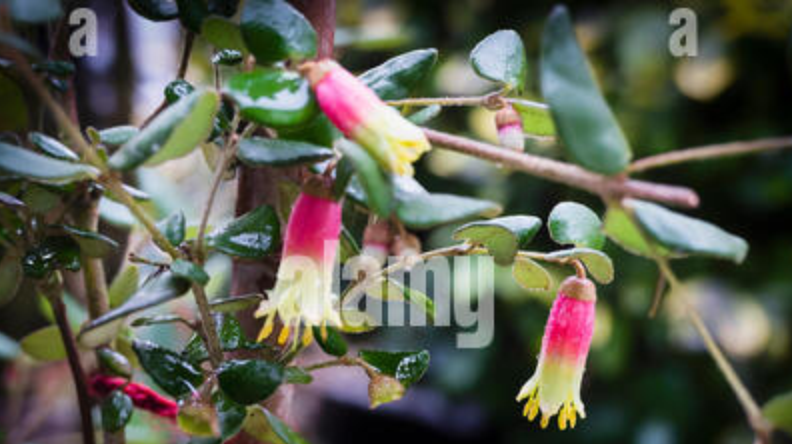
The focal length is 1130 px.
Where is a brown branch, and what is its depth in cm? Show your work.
Position in the image: (567, 173)
Opposite edges: (427, 137), (697, 205)
Span in pixels = sqrt((697 - 427)^2 + (205 - 137)^2) = 278 px
Physical span: about 4.5 cm
Depth = focal length * physical span / span in pixels = 1130 * 4.5 / 278 = 18.3 cm
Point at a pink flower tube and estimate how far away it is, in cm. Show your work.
Position in the image: (305, 271)
Opposite edges: (293, 345), (323, 193)
Span in pixels = sqrt((323 - 293)^2 + (345 - 193)^2) = 155 px
Physical span: about 2.7 cm
Depth = focal length * physical span / span in pixels = 1130 * 2.7 / 155 = 19.7 cm
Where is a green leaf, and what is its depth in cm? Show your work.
Position in the image: (579, 101)
Opposite edges: (549, 17), (609, 173)
Span in pixels = sqrt((609 - 549)^2 + (173 - 17)^2) = 167 px
Physical span: about 2.6 cm
Depth = focal length * physical span / span in pixels = 1130 * 2.6 / 167 = 17.6 cm
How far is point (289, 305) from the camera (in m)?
0.20
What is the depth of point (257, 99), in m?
0.18
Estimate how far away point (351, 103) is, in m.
0.18
